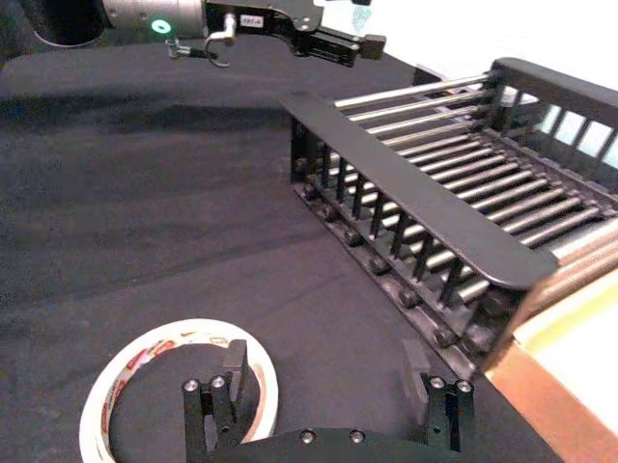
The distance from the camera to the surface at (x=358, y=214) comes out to 11.0in.
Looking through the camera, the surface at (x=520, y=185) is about 13.9in away.
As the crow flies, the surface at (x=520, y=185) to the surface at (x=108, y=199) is 14.8in.
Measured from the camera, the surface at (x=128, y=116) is 18.4in away.
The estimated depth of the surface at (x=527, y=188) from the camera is 13.5in.
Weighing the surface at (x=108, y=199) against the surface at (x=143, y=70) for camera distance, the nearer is the surface at (x=108, y=199).
